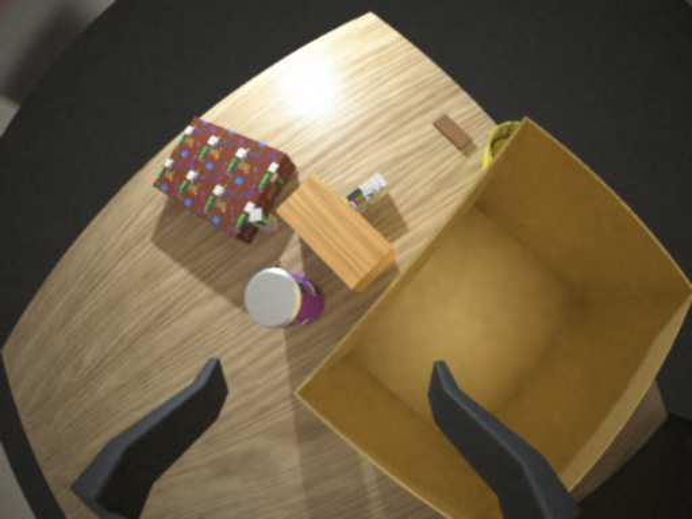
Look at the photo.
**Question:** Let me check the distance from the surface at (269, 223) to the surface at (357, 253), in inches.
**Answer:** 6 in

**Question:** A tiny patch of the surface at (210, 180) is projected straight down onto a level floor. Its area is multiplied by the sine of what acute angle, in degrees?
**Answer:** 90°

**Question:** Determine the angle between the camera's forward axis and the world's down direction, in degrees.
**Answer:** 13°

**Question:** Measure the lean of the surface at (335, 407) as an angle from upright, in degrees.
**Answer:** 0°

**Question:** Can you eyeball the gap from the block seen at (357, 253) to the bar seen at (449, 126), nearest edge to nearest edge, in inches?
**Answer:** 7 in

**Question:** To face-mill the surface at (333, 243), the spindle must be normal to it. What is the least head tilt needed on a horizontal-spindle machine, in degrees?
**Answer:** 90°

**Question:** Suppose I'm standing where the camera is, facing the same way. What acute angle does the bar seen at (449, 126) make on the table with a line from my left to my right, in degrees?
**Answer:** 52°

